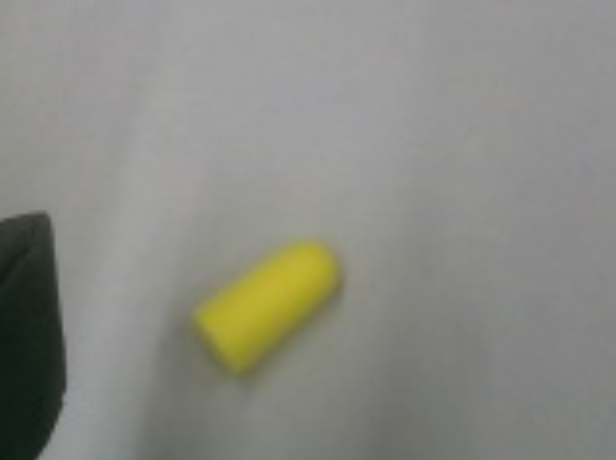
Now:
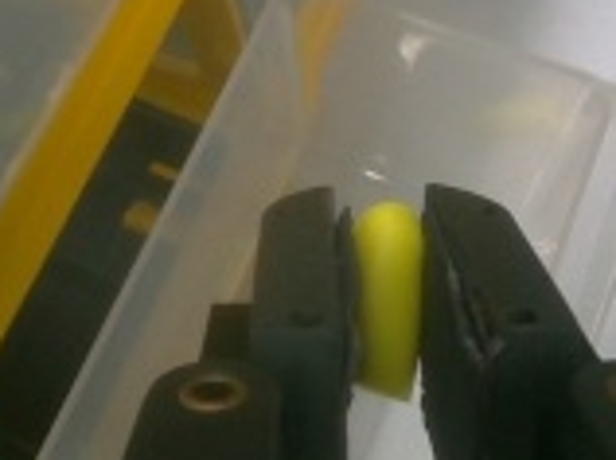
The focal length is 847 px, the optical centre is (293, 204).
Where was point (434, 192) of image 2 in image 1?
on the gripper
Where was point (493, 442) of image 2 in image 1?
on the gripper
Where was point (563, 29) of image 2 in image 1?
out of view
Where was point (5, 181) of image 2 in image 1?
out of view
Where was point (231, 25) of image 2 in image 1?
out of view
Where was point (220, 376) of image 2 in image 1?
on the gripper
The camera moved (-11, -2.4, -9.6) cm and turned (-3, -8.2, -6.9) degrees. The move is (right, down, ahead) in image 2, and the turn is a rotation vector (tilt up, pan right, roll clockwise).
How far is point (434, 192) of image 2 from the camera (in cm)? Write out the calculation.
Match in image 1: it moves with the camera, so can't triangulate
Depth by eye ≈ 10.0 cm
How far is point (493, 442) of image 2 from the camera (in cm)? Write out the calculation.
Match in image 1: it moves with the camera, so can't triangulate
Depth by eye ≈ 7.2 cm
